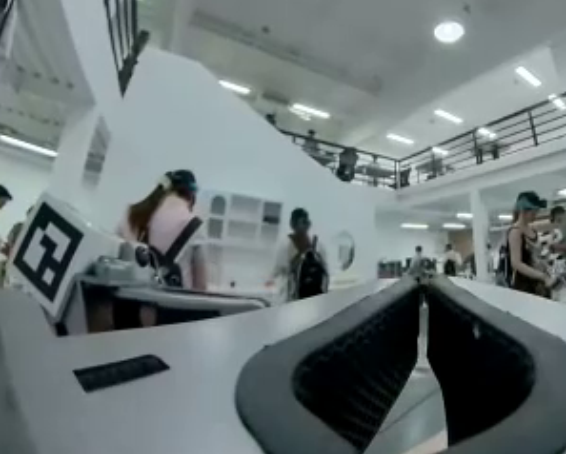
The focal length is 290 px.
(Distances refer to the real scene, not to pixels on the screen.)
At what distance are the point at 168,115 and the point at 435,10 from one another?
4.983m

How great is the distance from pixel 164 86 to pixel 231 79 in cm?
492.6

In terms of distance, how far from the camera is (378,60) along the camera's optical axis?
5.886 meters

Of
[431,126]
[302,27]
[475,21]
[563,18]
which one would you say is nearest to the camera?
[563,18]

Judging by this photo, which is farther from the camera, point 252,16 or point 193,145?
point 252,16

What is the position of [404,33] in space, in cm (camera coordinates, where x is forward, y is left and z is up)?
(479.2, -226.8, 405.8)

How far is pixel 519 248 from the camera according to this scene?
168.5 cm

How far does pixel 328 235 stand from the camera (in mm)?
4397

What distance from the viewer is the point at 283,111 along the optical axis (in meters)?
8.764

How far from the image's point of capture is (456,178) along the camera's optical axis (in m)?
4.796

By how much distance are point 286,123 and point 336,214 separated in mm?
5749

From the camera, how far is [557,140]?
108.01 inches

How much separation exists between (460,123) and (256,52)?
626.3cm

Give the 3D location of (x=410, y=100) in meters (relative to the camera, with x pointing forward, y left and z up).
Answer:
(6.206, -3.002, 3.117)

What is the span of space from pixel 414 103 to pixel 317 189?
392.6 centimetres

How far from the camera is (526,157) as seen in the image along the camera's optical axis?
3.293 metres

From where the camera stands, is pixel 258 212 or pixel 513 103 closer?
pixel 258 212

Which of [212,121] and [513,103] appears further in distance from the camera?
[513,103]

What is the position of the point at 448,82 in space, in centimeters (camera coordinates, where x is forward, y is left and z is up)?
(499.6, -343.2, 309.9)

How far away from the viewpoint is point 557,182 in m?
3.557

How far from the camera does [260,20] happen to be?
18.086ft

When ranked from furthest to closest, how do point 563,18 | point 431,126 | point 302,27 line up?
point 431,126, point 302,27, point 563,18

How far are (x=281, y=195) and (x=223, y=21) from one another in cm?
456.1
